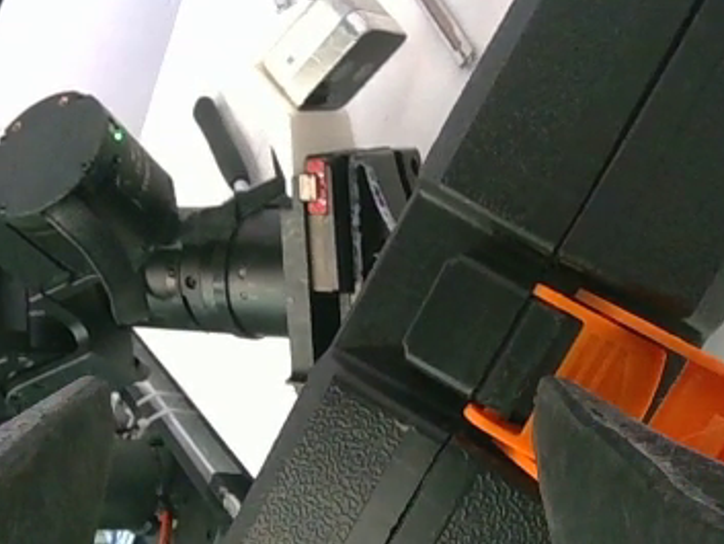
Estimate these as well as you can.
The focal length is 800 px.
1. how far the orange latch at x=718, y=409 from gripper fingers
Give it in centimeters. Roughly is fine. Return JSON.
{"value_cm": 8}
